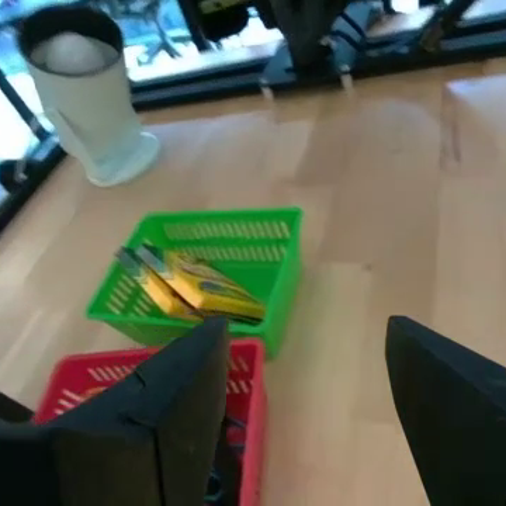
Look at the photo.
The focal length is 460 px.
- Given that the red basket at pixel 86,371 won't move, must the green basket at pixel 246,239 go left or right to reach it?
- Left.
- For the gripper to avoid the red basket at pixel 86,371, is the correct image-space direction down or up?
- Up.
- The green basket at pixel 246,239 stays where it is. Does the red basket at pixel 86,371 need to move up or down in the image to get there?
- Up.
